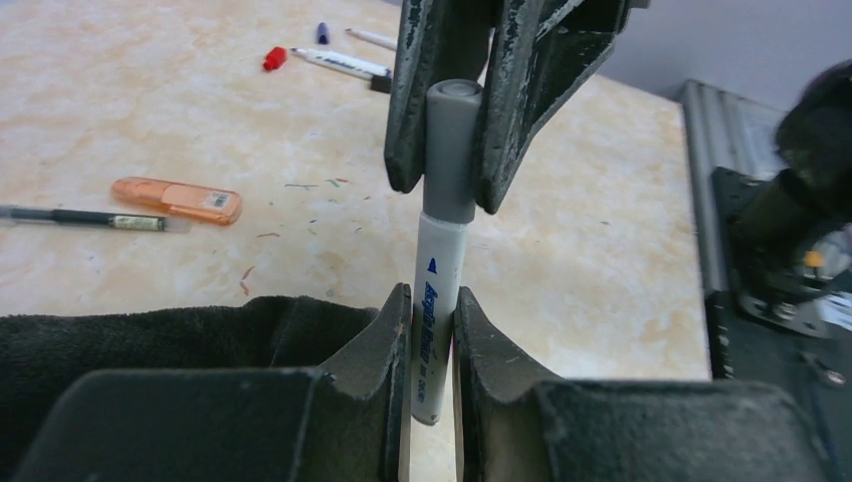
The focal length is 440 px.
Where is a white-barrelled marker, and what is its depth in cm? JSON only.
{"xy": [453, 95], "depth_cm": 8.5}
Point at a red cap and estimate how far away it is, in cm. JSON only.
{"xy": [276, 57], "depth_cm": 43.6}
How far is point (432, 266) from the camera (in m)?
0.110
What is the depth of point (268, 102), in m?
0.403
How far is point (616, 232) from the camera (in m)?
0.379
